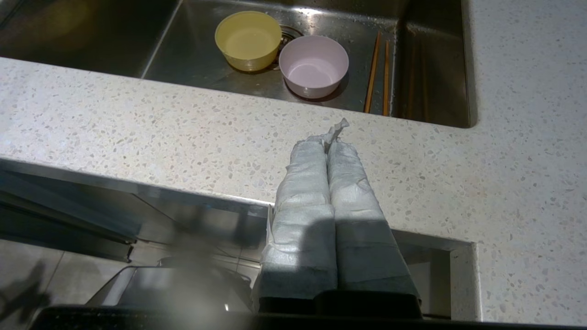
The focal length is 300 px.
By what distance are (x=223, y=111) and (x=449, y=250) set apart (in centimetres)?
22.7

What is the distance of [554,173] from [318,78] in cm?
38.1

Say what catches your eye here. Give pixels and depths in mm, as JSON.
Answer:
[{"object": "yellow-green bowl", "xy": [247, 39], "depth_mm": 557}, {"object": "pale pink bowl", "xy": [314, 65], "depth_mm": 545}]

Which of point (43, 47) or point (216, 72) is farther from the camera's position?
point (216, 72)

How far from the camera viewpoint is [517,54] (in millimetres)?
285

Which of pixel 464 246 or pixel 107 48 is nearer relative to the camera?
pixel 464 246

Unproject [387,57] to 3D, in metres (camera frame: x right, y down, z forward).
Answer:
(0.171, -0.202, 0.546)

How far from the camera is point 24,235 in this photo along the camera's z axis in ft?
2.07

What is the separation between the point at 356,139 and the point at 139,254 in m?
1.03

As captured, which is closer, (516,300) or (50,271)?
(516,300)

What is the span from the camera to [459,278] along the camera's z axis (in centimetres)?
22.6

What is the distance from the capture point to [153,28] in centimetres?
57.2

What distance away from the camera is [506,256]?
21.0cm

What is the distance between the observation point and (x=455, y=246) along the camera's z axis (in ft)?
0.75

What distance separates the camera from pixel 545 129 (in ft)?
0.82

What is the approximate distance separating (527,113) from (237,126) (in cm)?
25.5

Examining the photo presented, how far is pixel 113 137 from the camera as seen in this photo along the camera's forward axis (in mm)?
256

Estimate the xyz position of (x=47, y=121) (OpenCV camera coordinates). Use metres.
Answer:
(-0.220, -0.040, 0.260)
